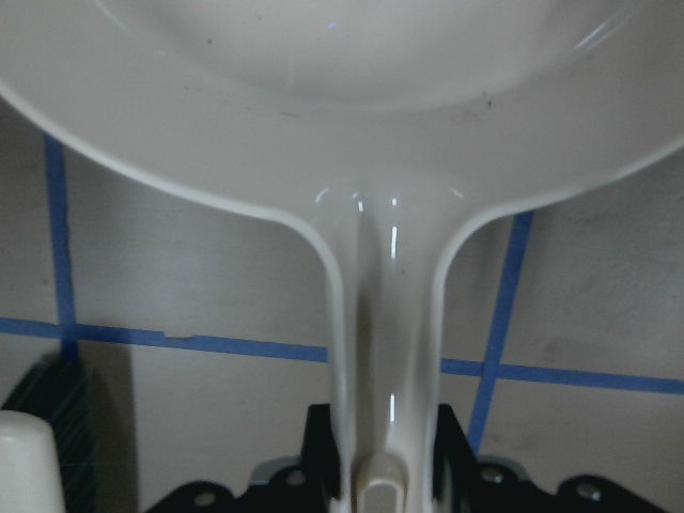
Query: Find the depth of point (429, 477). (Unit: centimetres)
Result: 14.6
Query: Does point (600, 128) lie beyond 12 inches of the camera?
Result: No.
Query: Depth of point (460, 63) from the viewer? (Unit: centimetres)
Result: 17.2
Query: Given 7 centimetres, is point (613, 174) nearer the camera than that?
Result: No.
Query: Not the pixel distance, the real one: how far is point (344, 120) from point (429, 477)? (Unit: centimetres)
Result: 11.7
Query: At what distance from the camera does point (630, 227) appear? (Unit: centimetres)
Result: 26.4
